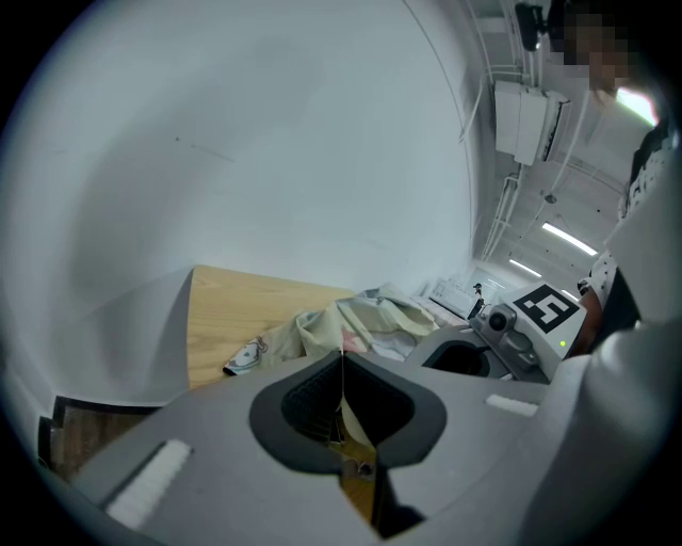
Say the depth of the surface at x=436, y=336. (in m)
0.148 metres
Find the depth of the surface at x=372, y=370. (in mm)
75 millimetres
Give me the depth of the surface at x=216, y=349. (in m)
0.165 metres
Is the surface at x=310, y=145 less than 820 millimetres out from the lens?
yes
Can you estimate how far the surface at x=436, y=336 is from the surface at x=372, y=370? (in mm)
112 millimetres
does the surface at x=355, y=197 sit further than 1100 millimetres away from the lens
no
